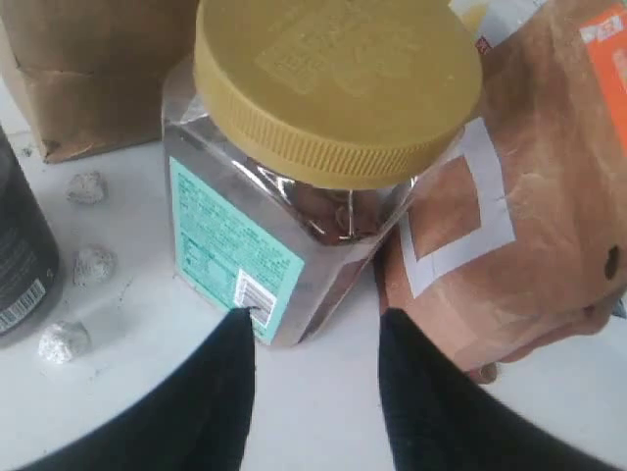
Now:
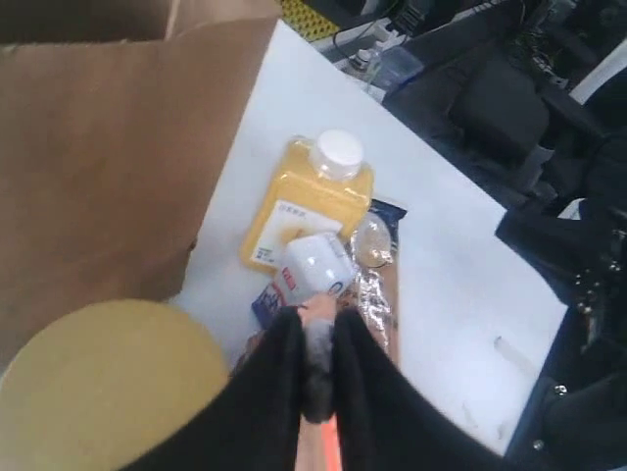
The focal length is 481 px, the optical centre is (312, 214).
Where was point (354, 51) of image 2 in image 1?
out of view
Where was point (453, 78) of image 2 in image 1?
out of view
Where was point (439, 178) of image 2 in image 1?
out of view
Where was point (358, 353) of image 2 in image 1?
on the gripper
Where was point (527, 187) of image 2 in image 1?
out of view
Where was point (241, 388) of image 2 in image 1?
on the gripper
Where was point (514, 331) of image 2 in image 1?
out of view
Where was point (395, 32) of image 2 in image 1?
out of view
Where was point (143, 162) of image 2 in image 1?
out of view
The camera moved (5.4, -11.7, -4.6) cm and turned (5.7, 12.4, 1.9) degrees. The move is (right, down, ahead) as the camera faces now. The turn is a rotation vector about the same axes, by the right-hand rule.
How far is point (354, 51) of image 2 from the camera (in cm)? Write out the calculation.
In image 1: out of view, so can't triangulate
Depth by eye ≈ 226.2 cm
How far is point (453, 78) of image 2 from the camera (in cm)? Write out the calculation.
In image 1: out of view, so can't triangulate
Depth by eye ≈ 274.7 cm
